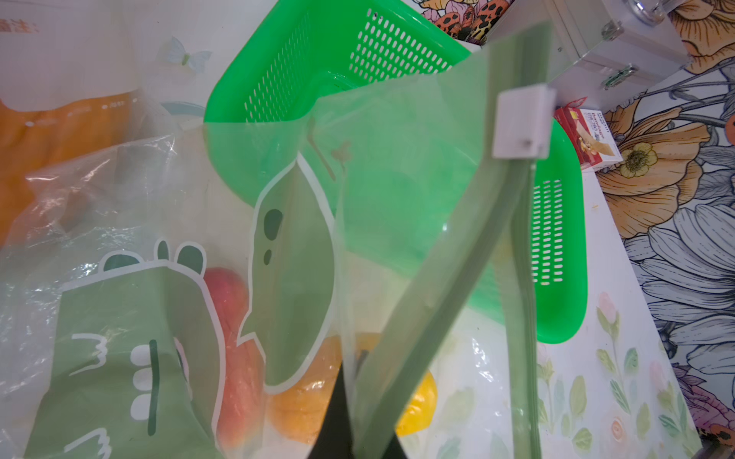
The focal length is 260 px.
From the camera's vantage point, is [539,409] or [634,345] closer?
[539,409]

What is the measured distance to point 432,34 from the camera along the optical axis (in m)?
0.292

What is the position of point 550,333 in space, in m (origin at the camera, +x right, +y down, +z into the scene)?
(0.180, 0.098, 0.242)

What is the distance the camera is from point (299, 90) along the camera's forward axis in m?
0.301

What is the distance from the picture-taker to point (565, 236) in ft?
1.004

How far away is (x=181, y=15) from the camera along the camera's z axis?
0.969 ft

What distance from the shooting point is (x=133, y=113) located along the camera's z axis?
0.246m

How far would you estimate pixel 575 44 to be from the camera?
37.2 cm

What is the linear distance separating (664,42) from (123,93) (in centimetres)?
71.8

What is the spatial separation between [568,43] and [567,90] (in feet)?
0.257

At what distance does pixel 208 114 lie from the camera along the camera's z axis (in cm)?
18.3

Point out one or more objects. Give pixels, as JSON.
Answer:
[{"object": "bag", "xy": [398, 207]}]

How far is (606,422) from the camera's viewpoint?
0.360 metres

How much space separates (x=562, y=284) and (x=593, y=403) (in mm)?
219

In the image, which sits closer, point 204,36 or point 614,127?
point 204,36

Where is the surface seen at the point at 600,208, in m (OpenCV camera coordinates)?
(0.472, -0.025, 0.504)

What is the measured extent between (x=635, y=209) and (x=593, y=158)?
193 mm

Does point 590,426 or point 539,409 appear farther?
point 590,426
